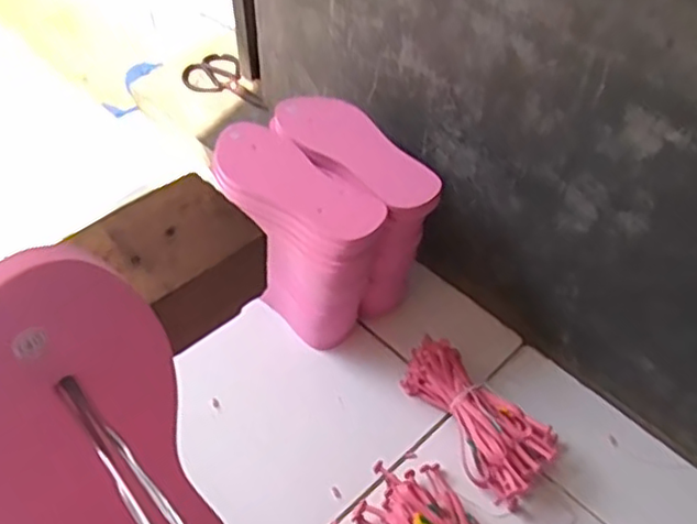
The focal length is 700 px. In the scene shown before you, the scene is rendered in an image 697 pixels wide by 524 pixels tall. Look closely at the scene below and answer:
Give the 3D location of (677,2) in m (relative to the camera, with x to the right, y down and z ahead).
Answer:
(0.262, -0.206, 0.561)

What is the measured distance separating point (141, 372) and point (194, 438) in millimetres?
631

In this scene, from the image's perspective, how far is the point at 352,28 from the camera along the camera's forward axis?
2.873ft

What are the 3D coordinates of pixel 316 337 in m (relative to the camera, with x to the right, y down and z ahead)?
(-0.042, 0.097, 0.911)

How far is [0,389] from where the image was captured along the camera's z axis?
0.737 ft

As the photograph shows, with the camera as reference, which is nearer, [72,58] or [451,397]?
[451,397]

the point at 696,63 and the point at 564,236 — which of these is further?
the point at 564,236

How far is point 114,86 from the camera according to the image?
1516 millimetres

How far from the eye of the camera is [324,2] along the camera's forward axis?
888 millimetres

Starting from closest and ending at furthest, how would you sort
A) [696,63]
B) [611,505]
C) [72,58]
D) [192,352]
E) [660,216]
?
[696,63]
[660,216]
[611,505]
[192,352]
[72,58]

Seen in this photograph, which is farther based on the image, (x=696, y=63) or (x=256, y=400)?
(x=256, y=400)

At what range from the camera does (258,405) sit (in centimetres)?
89.2

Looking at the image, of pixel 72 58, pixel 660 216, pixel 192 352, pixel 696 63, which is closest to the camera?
pixel 696 63

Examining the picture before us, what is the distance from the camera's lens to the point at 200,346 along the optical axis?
35.15 inches

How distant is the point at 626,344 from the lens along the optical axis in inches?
31.11

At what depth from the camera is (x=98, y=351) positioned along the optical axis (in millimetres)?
249

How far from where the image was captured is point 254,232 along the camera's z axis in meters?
0.297

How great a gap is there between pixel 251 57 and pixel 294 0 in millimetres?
229

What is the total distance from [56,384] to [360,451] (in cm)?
68.5

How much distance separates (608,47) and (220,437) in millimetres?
615

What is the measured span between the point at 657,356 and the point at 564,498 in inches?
7.42

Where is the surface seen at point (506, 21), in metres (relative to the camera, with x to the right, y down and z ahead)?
(0.157, -0.239, 0.701)

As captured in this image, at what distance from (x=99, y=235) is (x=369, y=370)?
2.131ft
